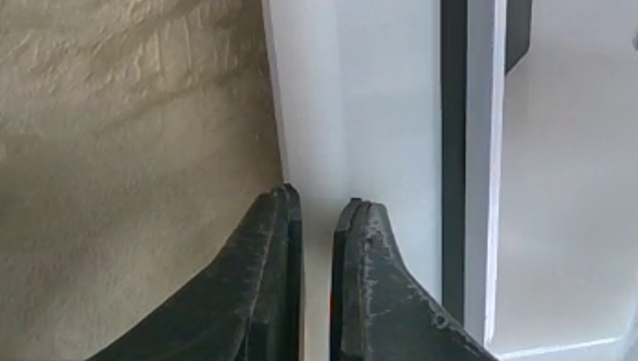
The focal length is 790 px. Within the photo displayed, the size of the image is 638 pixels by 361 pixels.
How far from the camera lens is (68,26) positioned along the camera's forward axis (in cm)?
15.9

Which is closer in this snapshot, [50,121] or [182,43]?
[50,121]

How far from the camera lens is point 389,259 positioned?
0.357ft

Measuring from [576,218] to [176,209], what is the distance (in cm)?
9.9

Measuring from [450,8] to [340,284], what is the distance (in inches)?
2.09

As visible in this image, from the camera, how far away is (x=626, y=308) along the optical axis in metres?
0.17

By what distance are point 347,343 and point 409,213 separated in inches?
2.59

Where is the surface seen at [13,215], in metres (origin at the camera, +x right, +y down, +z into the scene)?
(-0.055, 0.006, 0.149)

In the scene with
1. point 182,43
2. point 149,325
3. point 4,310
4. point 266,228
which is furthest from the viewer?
point 182,43

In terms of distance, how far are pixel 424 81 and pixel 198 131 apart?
0.221ft

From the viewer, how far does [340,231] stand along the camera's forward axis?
0.12 metres

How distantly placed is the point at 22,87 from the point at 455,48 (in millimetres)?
82

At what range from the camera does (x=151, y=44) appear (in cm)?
17.3

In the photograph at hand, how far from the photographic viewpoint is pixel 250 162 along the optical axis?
19.2cm

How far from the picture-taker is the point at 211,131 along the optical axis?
184 millimetres

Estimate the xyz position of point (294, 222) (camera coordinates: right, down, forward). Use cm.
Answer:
(-0.4, 0.6, 12.7)

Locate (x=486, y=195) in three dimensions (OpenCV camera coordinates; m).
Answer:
(0.031, 0.003, 0.147)

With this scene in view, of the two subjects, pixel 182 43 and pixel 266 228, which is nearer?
pixel 266 228

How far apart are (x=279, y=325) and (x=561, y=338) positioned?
10.3 cm

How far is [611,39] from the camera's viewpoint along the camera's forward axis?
0.860 ft

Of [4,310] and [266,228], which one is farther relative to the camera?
[4,310]

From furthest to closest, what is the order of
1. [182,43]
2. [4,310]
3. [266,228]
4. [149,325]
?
[182,43], [4,310], [266,228], [149,325]

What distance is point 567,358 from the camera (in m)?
0.17
